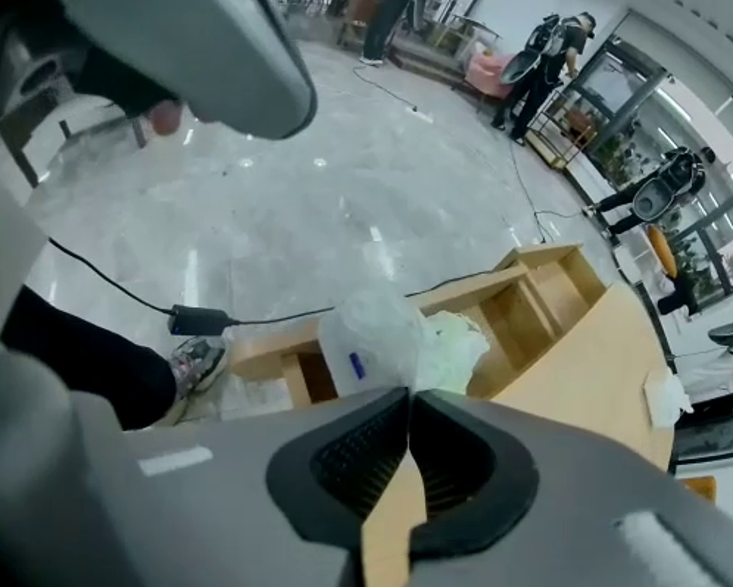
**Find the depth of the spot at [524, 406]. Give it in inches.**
6.4 inches

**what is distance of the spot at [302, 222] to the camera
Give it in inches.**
28.5 inches

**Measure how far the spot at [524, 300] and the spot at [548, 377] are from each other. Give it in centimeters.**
14.8 centimeters

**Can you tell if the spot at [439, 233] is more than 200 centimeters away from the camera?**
no

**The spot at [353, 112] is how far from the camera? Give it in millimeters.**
1122 millimeters

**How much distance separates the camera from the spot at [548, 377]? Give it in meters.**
0.180 meters

